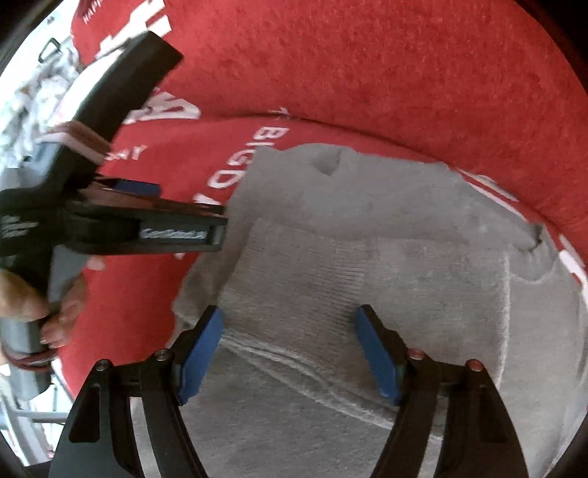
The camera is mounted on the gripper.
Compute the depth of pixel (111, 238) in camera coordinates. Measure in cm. about 7.9 centimeters
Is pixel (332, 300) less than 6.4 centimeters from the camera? no
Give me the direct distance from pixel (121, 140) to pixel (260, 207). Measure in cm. about 46.5 centimeters
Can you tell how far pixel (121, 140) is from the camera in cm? about 36.5 centimeters
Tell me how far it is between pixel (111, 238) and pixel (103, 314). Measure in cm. about 19.2 centimeters
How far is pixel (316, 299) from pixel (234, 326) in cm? about 5.3 centimeters
